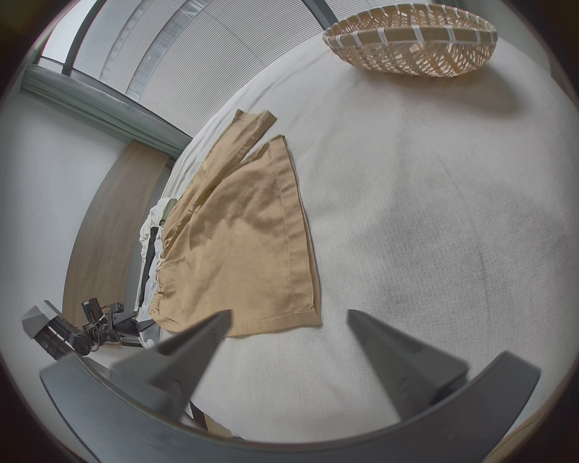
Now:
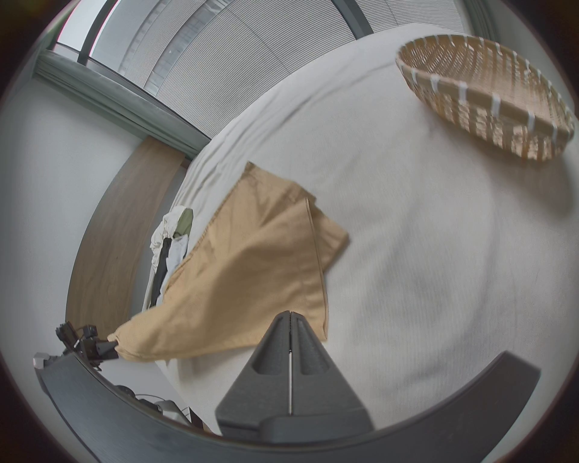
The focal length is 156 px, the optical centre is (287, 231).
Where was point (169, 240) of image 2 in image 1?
[156, 228]
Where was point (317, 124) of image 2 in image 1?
[274, 103]
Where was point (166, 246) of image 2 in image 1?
[153, 234]
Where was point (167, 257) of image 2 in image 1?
[155, 242]
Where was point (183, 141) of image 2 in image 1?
[166, 142]
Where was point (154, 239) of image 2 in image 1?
[143, 231]
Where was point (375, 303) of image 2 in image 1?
[302, 206]
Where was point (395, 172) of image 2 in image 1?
[322, 116]
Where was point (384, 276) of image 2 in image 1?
[308, 183]
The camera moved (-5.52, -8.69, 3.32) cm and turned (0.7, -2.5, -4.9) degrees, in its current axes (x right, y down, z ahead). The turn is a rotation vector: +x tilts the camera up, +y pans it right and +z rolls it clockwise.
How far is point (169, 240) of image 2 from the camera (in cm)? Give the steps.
Match in image 1: (156, 228)
Lens distortion: too large to triangulate
Estimated depth ≈ 50.8 cm
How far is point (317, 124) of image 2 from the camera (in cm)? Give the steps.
Match in image 1: (274, 103)
Lens distortion: too large to triangulate
Estimated depth ≈ 28.3 cm
